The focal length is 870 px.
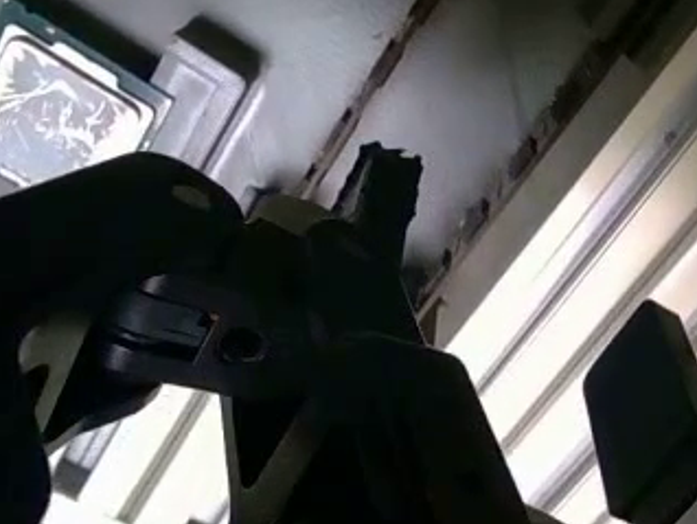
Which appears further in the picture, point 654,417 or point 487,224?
point 487,224

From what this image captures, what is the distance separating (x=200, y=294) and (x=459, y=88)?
0.352ft

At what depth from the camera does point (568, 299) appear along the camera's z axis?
21.6 cm

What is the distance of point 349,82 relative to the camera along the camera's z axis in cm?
19.3

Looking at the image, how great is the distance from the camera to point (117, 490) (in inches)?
10.25

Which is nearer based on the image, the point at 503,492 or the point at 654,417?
the point at 503,492

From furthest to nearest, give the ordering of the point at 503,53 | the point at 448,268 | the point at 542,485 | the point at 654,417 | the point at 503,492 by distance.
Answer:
the point at 542,485 > the point at 448,268 > the point at 503,53 > the point at 654,417 > the point at 503,492

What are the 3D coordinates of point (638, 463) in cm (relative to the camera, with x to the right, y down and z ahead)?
(4.4, 3.1, 12.5)

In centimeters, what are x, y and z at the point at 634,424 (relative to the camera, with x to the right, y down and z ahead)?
(4.5, 2.6, 13.2)

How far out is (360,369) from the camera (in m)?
0.097

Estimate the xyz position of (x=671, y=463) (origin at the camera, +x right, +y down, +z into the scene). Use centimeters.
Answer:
(4.7, 2.9, 12.0)

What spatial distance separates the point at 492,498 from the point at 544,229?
0.136 metres

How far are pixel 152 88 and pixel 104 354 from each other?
105mm

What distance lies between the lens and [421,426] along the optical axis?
0.086 meters

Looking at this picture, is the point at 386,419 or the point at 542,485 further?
the point at 542,485

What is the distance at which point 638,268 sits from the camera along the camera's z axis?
21.0cm

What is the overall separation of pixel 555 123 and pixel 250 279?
0.098m

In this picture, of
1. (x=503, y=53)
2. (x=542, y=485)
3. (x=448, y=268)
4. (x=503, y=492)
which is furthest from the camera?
(x=542, y=485)

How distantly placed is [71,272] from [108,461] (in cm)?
18.0

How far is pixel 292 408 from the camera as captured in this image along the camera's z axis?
0.107 meters

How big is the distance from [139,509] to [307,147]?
128mm

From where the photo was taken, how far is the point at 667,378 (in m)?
0.130

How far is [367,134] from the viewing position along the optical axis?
198mm
